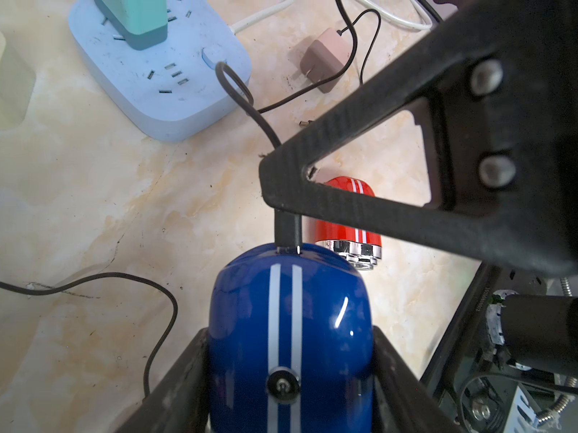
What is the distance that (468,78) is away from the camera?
6.1 centimetres

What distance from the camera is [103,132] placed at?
0.162 meters

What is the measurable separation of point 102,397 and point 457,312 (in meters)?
0.301

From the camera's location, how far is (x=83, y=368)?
13.4cm

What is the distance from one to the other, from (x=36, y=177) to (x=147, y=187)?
6.0 centimetres

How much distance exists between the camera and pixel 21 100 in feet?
0.467

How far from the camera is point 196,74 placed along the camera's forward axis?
6.52 inches

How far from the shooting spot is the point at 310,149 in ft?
0.237

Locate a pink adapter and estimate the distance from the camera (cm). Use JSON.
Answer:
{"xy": [325, 60], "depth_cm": 22.7}

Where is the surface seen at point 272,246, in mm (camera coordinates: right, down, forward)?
(-6, 10, 89)

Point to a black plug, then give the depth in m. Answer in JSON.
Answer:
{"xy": [288, 232], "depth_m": 0.084}

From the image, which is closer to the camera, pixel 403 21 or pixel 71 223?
pixel 71 223

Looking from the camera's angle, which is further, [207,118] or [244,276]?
[207,118]

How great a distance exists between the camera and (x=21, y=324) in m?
0.128

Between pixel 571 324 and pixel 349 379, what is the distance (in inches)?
10.04

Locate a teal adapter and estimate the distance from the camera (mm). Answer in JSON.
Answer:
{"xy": [134, 22], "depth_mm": 135}

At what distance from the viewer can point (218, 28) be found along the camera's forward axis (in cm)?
18.2

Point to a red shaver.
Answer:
[340,232]

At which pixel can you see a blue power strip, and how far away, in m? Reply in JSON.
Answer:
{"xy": [160, 74], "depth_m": 0.156}

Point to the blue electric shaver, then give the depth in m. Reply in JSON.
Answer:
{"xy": [289, 318], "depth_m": 0.072}

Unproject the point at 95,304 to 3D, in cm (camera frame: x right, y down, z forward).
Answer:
(-11.4, 4.9, 14.2)

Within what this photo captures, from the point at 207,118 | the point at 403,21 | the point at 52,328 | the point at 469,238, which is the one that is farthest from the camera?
the point at 403,21

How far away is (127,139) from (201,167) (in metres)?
0.052
